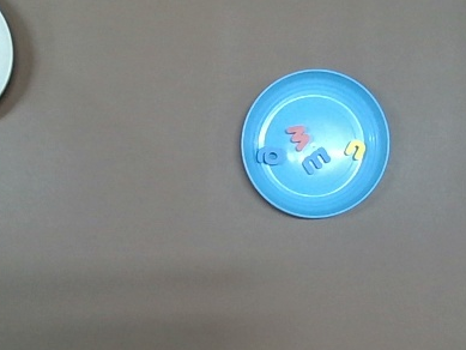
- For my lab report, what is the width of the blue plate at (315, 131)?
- The blue plate at (315, 131) is approximately 7.7 inches in width.
